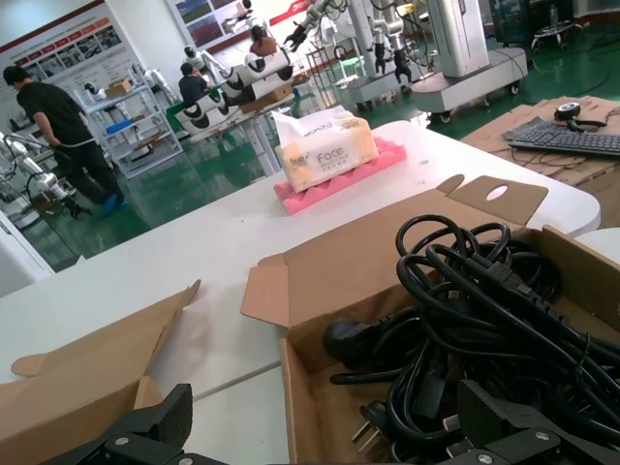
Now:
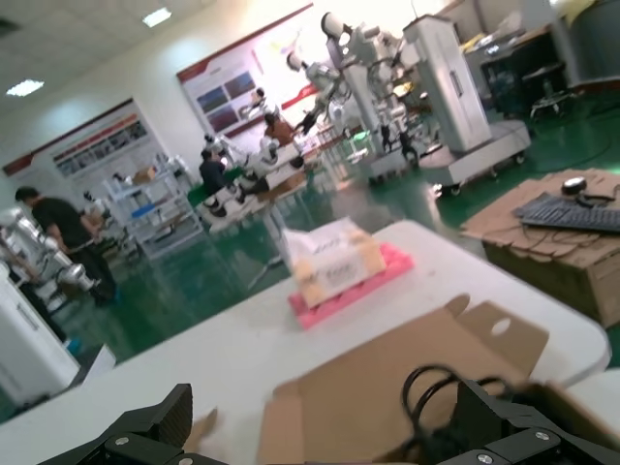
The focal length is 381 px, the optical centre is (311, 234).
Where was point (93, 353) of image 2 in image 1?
[69, 262]
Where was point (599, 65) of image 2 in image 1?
out of view
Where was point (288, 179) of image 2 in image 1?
[275, 90]
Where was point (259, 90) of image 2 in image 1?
[245, 1]
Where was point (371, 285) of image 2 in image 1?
[362, 173]
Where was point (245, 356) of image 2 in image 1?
[229, 239]
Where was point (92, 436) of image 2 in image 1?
[72, 311]
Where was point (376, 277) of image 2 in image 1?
[367, 165]
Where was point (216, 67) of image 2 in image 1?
out of view
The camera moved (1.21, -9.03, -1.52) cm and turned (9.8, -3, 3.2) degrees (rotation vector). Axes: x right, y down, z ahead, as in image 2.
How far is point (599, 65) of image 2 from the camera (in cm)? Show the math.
Same point in image 1: out of view, so can't triangulate
Depth by eye ≈ 294.9 cm
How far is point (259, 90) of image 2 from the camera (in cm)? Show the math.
Same point in image 1: (245, 1)
Lens distortion: small
Corrected for the turn = (245, 1) rotated by (-9.8, 3, -3.2) degrees = (260, 87)
Parallax in y = 87 - 90 = -3 px, too small to triangulate
Depth by eye ≈ 671.9 cm
